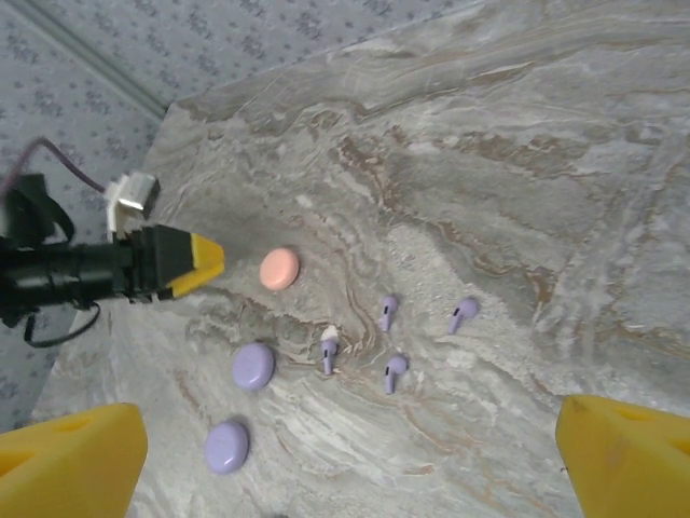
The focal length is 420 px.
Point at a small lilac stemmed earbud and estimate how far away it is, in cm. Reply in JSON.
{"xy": [468, 308], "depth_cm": 34.8}
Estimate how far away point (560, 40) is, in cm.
41.7
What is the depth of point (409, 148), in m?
0.463
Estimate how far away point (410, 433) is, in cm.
34.1
